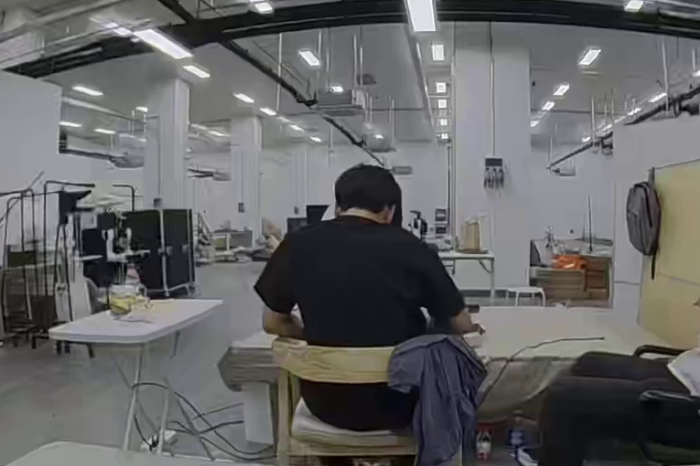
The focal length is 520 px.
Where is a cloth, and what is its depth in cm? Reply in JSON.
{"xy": [441, 372], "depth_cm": 135.4}
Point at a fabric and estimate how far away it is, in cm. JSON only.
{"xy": [594, 401], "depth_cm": 146.8}
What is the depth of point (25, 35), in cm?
589.2
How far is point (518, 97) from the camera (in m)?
6.371
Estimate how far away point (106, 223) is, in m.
5.821
